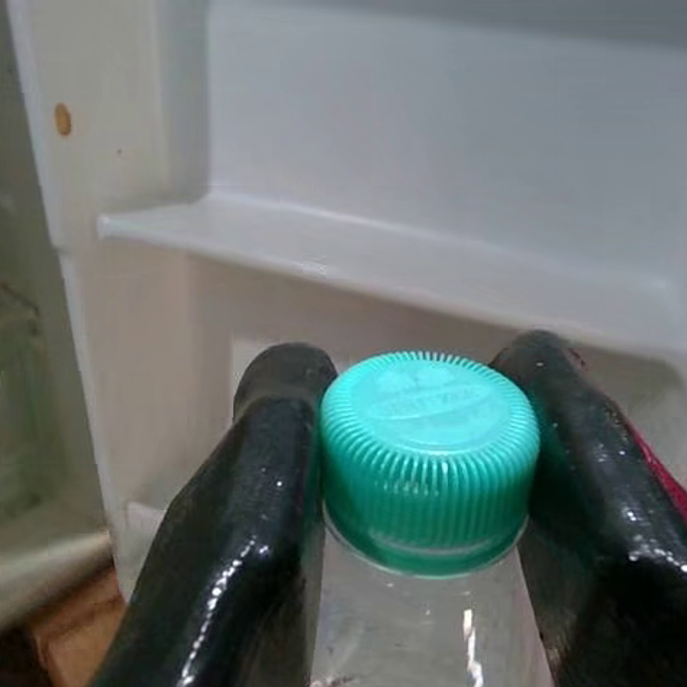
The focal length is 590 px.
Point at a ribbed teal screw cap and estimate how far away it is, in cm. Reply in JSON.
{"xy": [428, 435], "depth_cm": 7.2}
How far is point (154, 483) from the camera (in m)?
0.450
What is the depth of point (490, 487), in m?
0.069
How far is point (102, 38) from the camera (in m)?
0.310
